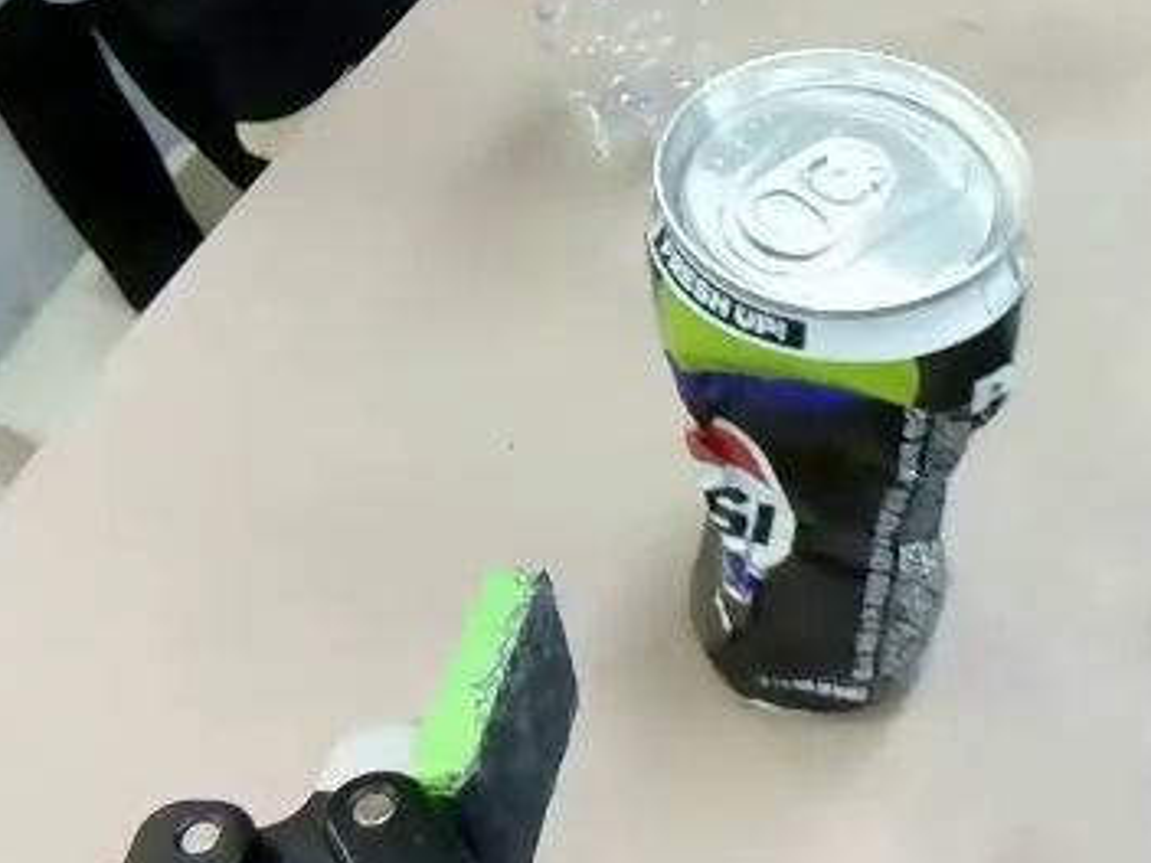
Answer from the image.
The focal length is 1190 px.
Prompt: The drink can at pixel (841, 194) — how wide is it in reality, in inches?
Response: Approximately 1.9 inches.

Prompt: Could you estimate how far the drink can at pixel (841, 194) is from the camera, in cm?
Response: Approximately 16.5 centimeters.

